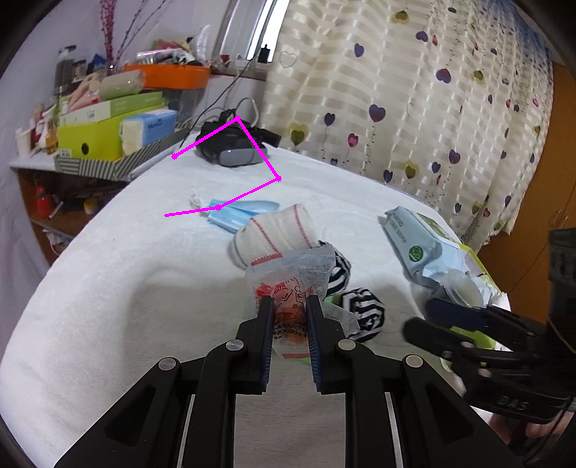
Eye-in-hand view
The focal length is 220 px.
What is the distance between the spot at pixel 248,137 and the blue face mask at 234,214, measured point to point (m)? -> 0.233 m.
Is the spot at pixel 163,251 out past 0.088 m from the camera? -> Yes.
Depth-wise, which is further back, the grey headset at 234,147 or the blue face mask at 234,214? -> The grey headset.
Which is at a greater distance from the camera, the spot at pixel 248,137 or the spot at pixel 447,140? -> The spot at pixel 447,140.
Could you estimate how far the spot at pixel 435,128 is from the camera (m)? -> 0.607 m.
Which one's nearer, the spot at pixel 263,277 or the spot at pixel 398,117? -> The spot at pixel 263,277.
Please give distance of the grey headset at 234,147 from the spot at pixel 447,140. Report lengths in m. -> 0.784 m.
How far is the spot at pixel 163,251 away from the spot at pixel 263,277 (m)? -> 0.138 m.
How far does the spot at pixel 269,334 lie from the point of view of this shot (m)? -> 0.091 m.
